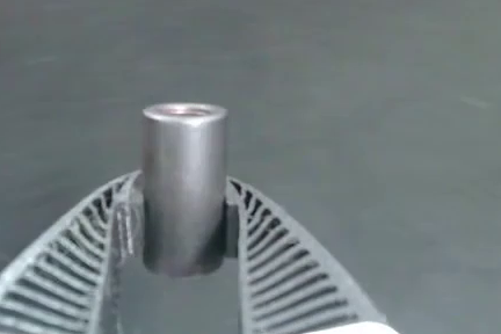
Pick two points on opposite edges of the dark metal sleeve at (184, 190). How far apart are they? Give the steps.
True span ≈ 2.0 cm
Endpoints: (143, 190), (225, 190)
Span in the image = 225 - 143 = 82 px
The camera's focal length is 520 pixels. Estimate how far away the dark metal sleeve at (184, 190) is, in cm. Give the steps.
Depth = focal length · true span / span in the image = 520 · 2.0 / 82 = 12.7 cm
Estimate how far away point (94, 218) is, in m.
0.116
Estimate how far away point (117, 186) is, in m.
0.130
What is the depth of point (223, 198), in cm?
12.6
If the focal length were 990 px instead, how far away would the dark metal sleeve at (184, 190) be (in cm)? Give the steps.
Depth = focal length · true span / span in the image = 990 · 2.0 / 82 = 24.1 cm
